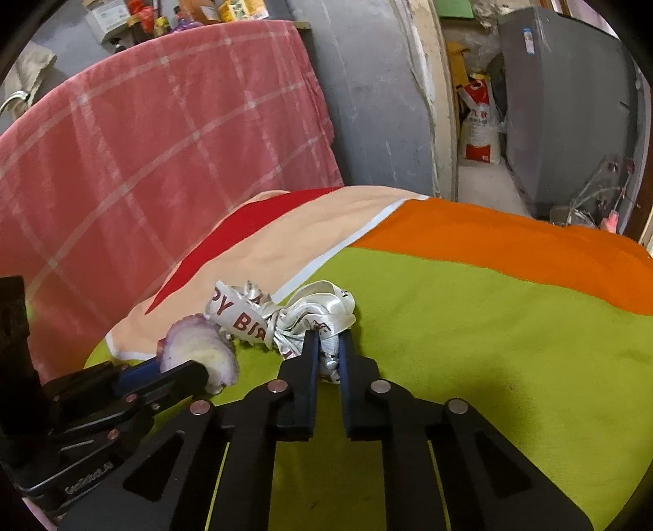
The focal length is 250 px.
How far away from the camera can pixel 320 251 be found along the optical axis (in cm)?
16.7

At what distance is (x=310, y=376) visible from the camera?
0.085m

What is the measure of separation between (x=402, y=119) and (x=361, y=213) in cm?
38.6

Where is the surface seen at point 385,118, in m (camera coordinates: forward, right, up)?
(0.444, 0.129, 0.322)

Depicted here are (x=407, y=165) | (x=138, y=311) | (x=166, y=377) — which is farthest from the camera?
(x=407, y=165)

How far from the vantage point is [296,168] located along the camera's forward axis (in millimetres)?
380

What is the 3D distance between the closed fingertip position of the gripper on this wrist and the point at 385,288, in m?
0.043

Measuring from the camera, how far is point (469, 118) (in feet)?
3.192

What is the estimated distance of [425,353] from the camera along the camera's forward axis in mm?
109

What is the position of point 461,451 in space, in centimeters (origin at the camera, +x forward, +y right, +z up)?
(4.6, 3.6, -4.7)

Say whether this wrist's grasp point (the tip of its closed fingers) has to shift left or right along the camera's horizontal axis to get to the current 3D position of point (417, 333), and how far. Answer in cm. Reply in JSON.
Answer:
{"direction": "right", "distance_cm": 4.5}

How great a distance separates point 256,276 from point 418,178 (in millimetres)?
495

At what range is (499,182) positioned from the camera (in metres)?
0.944

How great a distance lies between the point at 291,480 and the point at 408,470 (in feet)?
0.237

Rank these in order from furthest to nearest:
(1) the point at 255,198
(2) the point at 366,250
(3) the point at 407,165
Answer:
(3) the point at 407,165 > (1) the point at 255,198 > (2) the point at 366,250

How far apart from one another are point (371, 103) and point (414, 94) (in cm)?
9.4

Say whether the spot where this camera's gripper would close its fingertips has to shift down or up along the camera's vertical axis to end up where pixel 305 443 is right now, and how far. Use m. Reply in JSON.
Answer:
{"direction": "down", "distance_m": 0.043}

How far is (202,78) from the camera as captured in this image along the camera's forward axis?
19.9 centimetres

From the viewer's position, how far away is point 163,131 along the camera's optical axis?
18.7 centimetres

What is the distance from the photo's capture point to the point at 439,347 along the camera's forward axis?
108mm

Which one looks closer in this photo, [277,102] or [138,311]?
[138,311]

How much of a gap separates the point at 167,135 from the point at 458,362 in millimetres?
303

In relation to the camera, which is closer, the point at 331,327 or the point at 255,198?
the point at 331,327

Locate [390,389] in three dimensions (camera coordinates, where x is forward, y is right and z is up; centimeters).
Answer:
(7.4, 2.2, -3.9)

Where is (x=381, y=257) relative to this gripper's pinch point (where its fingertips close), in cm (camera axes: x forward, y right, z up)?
(2.2, 3.4, 4.5)

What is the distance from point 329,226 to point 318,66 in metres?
0.449

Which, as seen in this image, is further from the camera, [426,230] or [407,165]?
[407,165]
